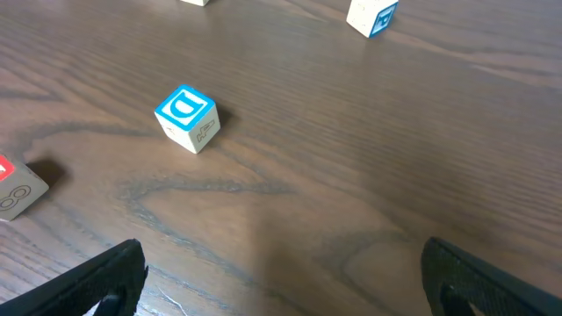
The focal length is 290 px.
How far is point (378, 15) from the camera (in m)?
0.25
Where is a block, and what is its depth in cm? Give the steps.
Location: (186, 113)
Edge pixels: (168, 96), (210, 138)
Size in pixels = sqrt((210 - 168)**2 + (138 - 96)**2) = 59 px
Real size ~ 3.9 cm
Depth = focal length * real size / size in pixels = 290 * 3.9 / 59 = 19.2 cm
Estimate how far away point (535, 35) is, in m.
0.28
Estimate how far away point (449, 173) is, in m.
0.21
